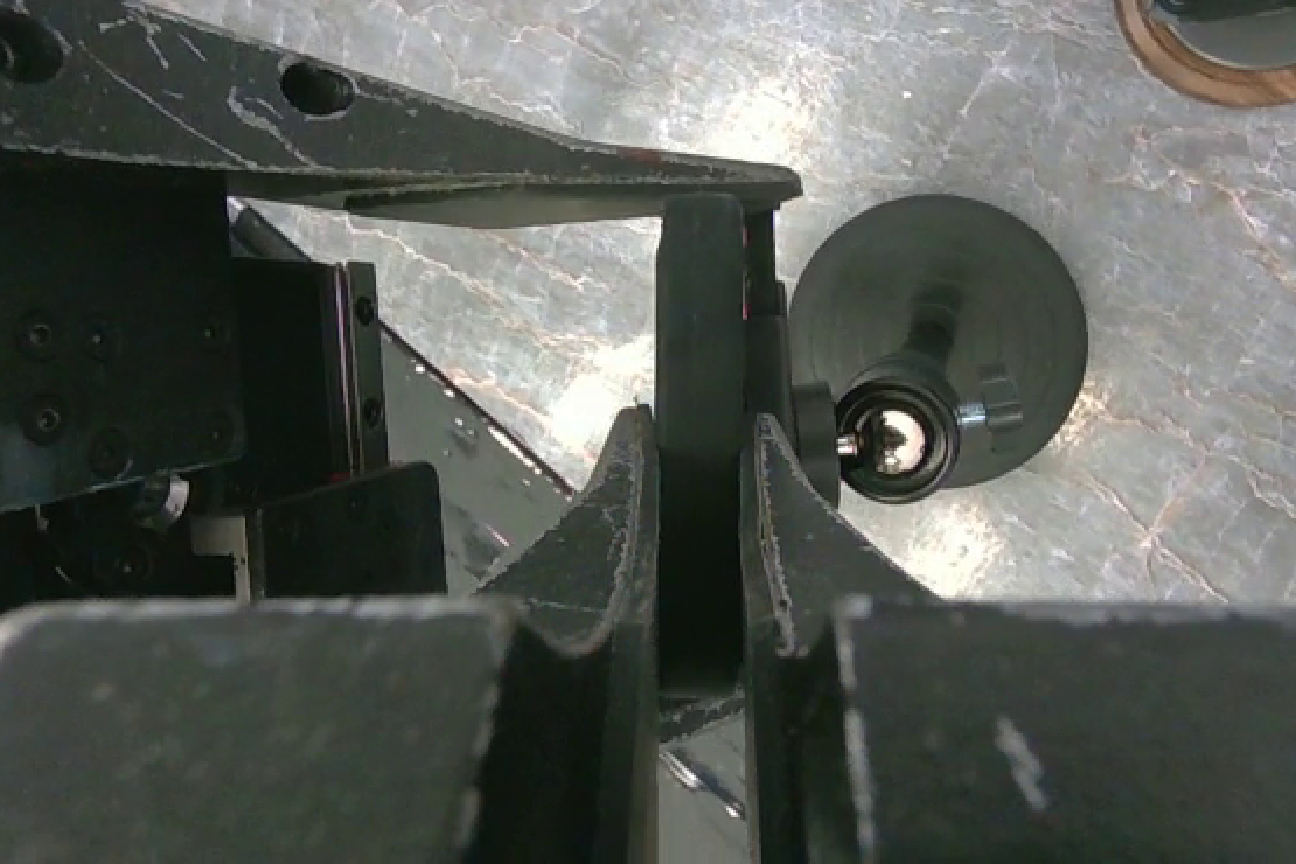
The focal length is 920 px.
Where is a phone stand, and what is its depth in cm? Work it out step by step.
Location: (939, 316)
Opposite edges: (878, 205), (1001, 473)
Apparent span = √((1001 − 878)² + (473 − 205)²) = 295 px
Physical span ≈ 11.1 cm
Depth = focal length × physical span ÷ apparent span = 920 × 11.1 ÷ 295 = 34.6 cm
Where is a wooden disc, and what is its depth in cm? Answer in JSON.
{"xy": [1203, 80], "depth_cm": 31.8}
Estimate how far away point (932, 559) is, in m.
0.361
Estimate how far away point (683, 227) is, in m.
0.128
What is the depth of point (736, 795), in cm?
38.5
